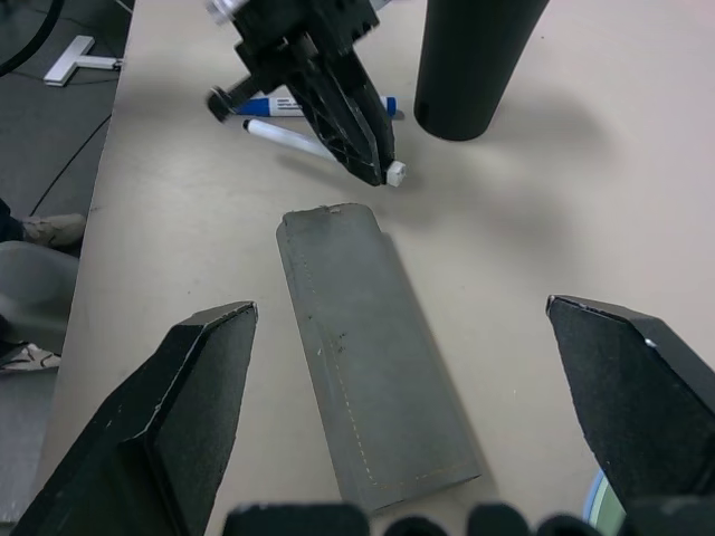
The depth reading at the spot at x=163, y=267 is 10.0 inches.
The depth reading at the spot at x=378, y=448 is 7.4 inches.
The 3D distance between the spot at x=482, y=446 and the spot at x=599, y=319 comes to 6.0 inches.
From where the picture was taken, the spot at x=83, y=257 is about 9.9 inches away.
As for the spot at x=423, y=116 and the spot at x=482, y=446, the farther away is the spot at x=423, y=116.
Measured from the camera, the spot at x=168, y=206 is 11.0 inches away.
